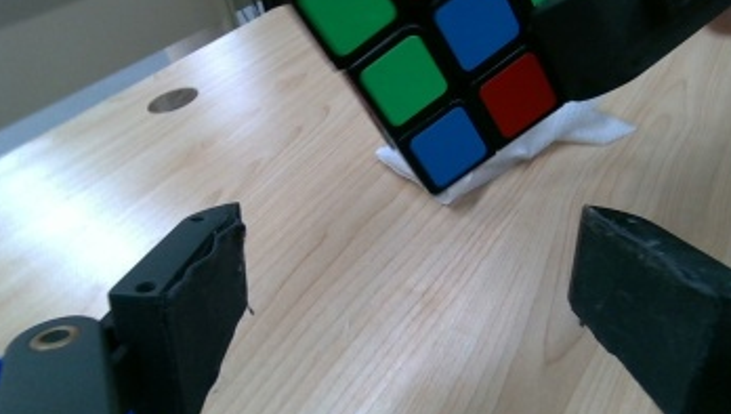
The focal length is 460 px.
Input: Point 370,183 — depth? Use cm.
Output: 28.3 cm
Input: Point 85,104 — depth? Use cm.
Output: 146.6 cm
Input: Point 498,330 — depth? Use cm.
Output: 19.0 cm
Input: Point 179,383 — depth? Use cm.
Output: 7.0 cm
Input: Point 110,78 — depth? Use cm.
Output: 151.4 cm
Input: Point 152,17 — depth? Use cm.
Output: 158.5 cm
